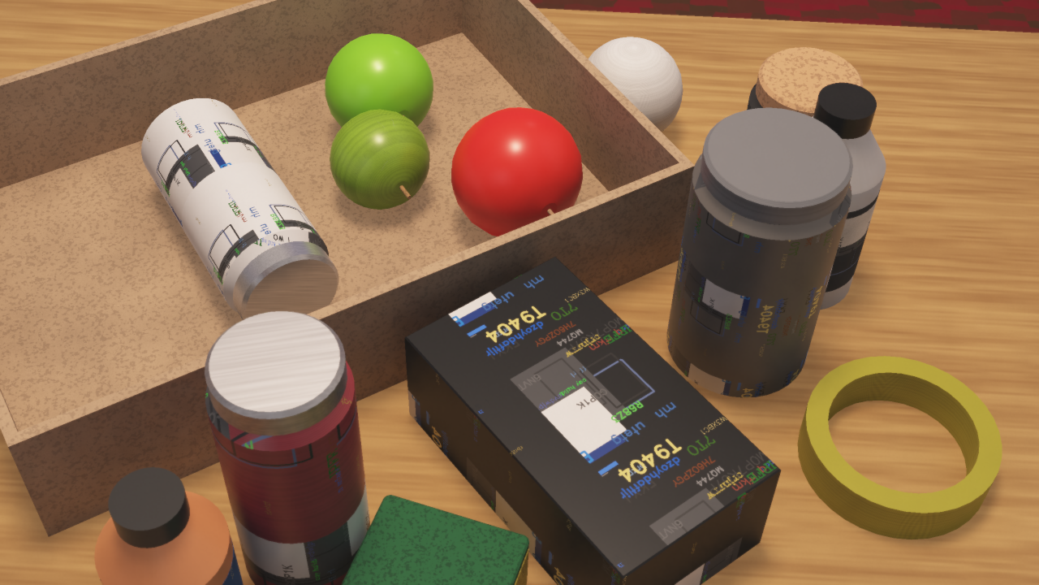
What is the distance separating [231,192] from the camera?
0.72 m

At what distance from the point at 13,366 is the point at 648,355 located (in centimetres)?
34.3

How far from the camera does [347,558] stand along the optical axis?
604mm

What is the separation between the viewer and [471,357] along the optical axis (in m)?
0.65

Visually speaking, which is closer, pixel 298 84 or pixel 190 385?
pixel 190 385

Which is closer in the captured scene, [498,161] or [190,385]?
[190,385]

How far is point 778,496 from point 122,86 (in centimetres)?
45.9

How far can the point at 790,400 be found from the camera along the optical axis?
712mm

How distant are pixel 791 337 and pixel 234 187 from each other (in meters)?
0.31

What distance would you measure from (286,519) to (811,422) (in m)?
0.27

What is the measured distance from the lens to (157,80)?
81.4 cm

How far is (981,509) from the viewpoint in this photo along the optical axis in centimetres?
66.8

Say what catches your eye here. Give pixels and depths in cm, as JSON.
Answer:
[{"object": "box", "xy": [586, 436], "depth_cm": 61.4}]

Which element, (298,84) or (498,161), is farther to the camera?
(298,84)

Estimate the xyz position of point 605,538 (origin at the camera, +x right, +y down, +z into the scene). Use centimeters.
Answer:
(3.8, 10.8, 57.8)

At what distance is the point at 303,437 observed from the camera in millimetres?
527

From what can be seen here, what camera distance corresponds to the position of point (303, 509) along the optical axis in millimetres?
559

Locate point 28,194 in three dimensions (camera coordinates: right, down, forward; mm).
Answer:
(-300, -60, 803)
